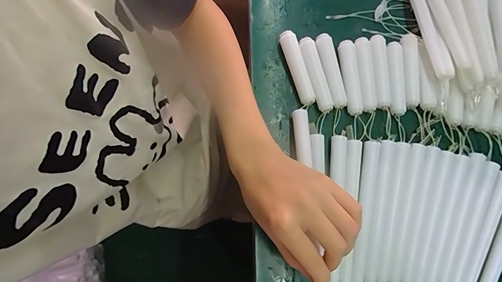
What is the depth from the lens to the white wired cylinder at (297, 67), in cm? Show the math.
Edges: (285, 31), (309, 104)
Actual span parallel to the image plane ≈ 9.1 cm
Span in pixels = sqrt((309 - 285)^2 + (104 - 31)^2) = 77 px
Focal length ≈ 300 px
Depth = focal length * actual span / span in pixels = 300 * 9.1 / 77 = 35.5 cm
